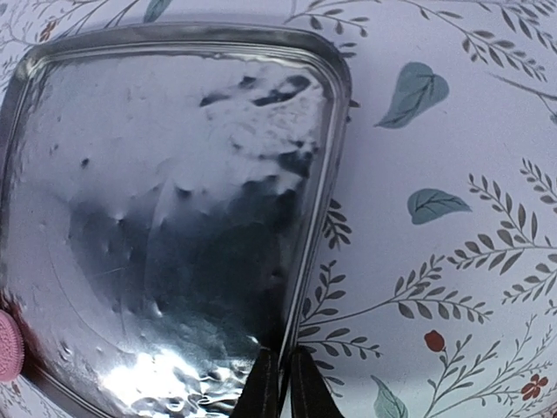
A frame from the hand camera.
<question>Depth estimate for the spot at (57,36), please.
A. 12 centimeters
B. 7 centimeters</question>
<answer>A</answer>
<question>What's the distance to the spot at (388,25) from the camera position?
A. 9 centimeters
B. 4 centimeters</question>
<answer>A</answer>
<question>How far off is the spot at (198,27) from whoever took this picture?
A. 3 centimeters
B. 7 centimeters
C. 10 centimeters
D. 5 centimeters</question>
<answer>C</answer>
<question>Next, the distance between the spot at (248,396) and the spot at (388,25).
A. 13 centimeters
B. 9 centimeters</question>
<answer>A</answer>
<question>distance camera the spot at (411,26)
A. 18 centimeters
B. 2 centimeters
C. 5 centimeters
D. 9 centimeters</question>
<answer>D</answer>
